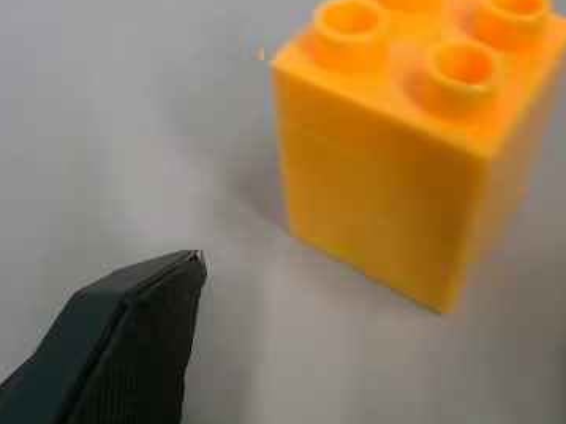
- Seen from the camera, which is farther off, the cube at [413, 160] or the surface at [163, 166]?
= surface at [163, 166]
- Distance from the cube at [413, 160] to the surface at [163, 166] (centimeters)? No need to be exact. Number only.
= 6
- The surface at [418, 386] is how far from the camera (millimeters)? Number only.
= 90
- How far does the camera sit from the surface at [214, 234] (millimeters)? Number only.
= 111
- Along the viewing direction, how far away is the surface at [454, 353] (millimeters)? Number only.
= 92
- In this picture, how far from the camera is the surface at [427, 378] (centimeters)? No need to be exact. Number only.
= 9
